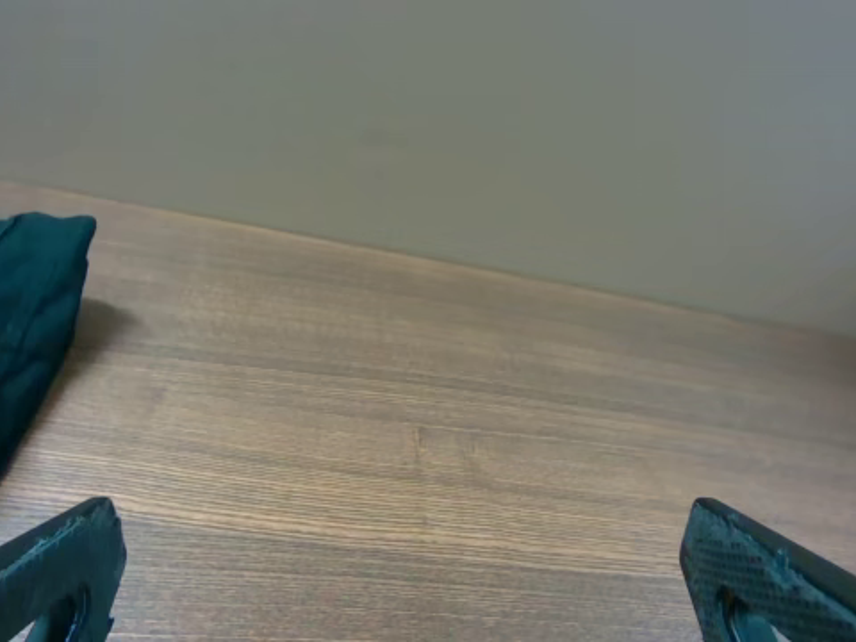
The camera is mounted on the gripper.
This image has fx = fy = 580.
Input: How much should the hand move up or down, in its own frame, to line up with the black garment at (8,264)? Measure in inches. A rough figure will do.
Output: 2 inches down.
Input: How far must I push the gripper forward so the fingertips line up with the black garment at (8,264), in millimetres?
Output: 246 millimetres.
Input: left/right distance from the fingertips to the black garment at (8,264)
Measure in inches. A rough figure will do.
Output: 9 inches to the left.
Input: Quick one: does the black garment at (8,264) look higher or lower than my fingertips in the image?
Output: Higher.
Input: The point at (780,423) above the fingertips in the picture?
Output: Yes.
